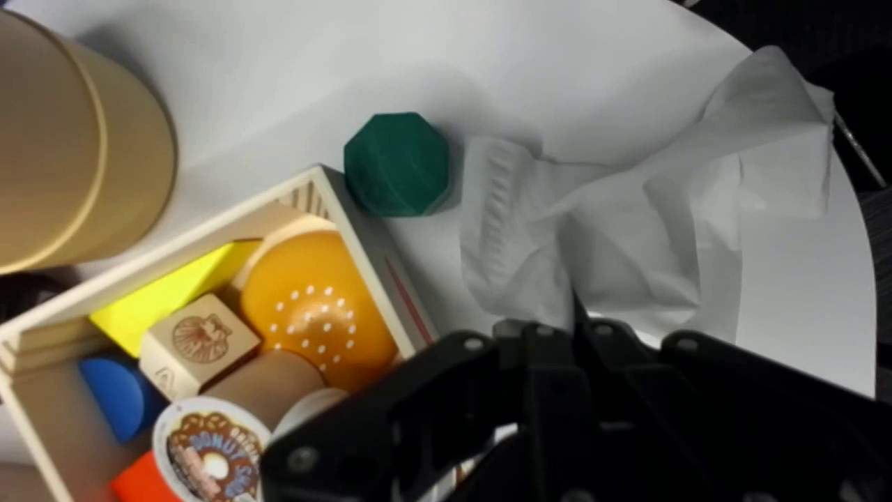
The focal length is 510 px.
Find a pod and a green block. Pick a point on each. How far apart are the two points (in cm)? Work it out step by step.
Pod: pixel (212, 450), depth ~ 16.4 cm
Green block: pixel (397, 164), depth ~ 17.3 cm
Difference in the image plane ~ 11.0 cm
Depth difference = 17.3 - 16.4 = 0.9 cm
Distance = sqrt(difference in the image plane**2 + depth difference**2) = sqrt(11.0**2 + 0.9**2) = 11.0 cm
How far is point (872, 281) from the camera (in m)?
0.213
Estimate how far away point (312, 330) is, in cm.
20.1
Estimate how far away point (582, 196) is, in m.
0.173
